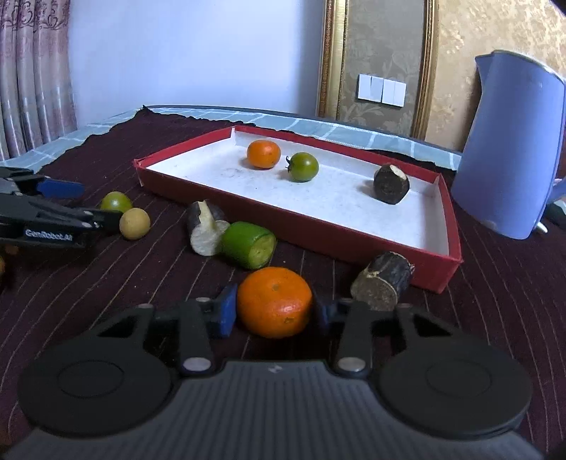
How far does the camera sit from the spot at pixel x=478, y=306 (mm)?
153
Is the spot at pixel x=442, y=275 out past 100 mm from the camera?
Yep
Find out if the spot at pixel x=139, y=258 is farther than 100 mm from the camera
Yep
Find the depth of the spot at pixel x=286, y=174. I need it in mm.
323
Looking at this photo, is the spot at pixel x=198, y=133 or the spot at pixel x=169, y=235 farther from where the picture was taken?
spot at pixel x=198, y=133
